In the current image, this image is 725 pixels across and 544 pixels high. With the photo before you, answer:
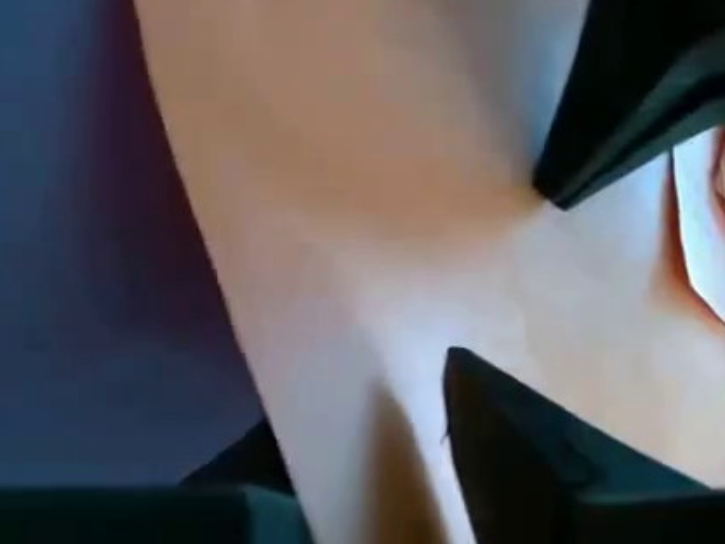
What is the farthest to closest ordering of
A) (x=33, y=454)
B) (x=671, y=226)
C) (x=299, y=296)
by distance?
(x=671, y=226), (x=299, y=296), (x=33, y=454)

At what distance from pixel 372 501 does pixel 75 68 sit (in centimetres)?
10.1

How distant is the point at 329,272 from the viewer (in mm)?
123

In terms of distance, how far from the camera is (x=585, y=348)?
0.616ft

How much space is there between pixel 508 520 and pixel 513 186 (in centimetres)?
12.0

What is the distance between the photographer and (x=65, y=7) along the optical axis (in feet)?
0.325

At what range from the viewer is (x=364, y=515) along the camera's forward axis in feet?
0.381

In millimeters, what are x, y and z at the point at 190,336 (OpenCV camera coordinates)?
(-32, 12, 103)

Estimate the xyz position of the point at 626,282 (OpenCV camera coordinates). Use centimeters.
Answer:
(10.0, 0.4, 21.4)

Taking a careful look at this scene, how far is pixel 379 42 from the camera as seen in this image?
148 mm

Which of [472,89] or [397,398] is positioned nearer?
[397,398]

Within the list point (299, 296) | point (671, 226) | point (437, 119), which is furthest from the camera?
point (671, 226)

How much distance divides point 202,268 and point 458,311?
0.232 feet

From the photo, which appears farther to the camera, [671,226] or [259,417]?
[671,226]

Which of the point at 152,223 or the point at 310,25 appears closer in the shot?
the point at 152,223

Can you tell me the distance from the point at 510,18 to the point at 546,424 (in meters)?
0.160

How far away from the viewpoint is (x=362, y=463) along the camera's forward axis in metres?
0.120

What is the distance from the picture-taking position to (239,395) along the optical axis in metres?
0.108

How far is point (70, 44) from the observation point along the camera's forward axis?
0.099m

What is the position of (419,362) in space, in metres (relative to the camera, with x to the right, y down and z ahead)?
(0.014, 0.022, 0.136)

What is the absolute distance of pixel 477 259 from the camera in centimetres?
15.7

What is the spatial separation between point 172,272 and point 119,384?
0.071ft

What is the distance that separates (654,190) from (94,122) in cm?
22.3
